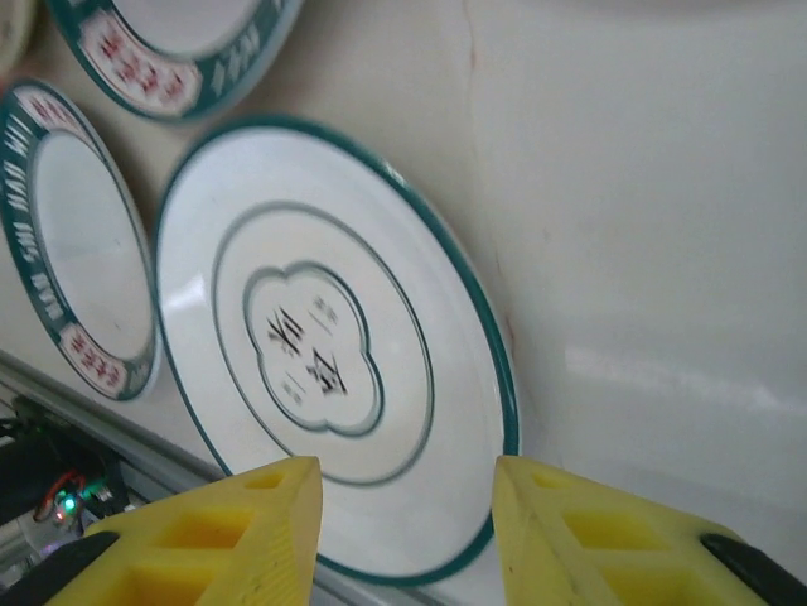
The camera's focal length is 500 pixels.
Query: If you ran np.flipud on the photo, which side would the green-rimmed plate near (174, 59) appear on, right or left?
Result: left
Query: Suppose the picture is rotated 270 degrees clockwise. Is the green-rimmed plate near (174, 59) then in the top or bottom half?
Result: bottom
